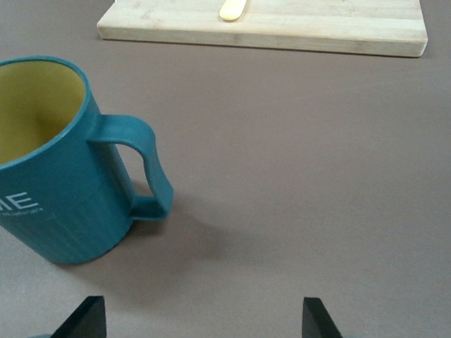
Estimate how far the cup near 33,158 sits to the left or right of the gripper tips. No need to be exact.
Left 7 cm

